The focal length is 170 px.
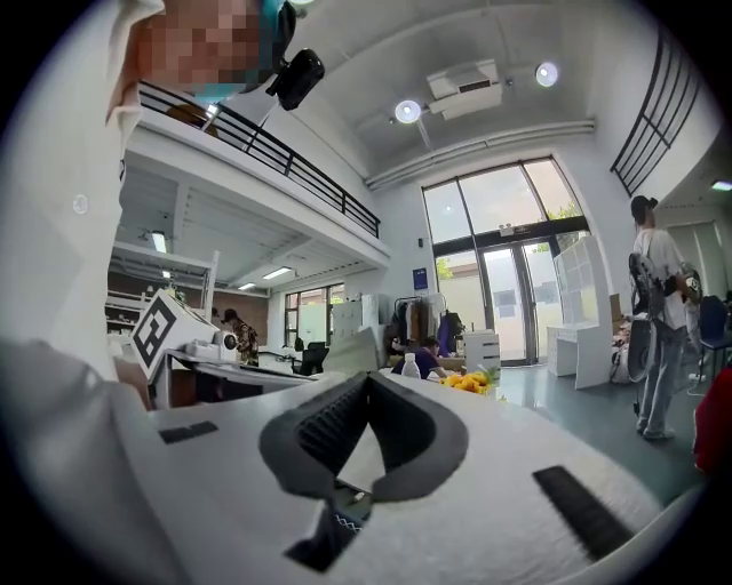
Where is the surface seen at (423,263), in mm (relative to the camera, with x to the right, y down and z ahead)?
(1143, -533, 3537)

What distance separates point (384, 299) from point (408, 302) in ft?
2.201

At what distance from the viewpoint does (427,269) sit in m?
3.477

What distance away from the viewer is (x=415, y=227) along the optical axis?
3.751 meters

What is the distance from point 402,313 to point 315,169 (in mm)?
3035

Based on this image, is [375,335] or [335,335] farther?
[335,335]

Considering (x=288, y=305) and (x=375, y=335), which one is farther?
(x=288, y=305)

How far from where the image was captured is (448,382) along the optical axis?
444 millimetres

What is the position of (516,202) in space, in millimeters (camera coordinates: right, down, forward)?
(3095, -1813, 2755)

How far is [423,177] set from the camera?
374.0 centimetres

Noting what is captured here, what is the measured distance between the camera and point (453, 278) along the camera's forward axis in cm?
339.6

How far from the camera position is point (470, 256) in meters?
3.265

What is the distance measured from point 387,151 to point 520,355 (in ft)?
18.859

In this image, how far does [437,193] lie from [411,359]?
4.407m

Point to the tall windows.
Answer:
[504, 275]

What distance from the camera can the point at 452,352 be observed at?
2.689 meters

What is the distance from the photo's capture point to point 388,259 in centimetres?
401.1
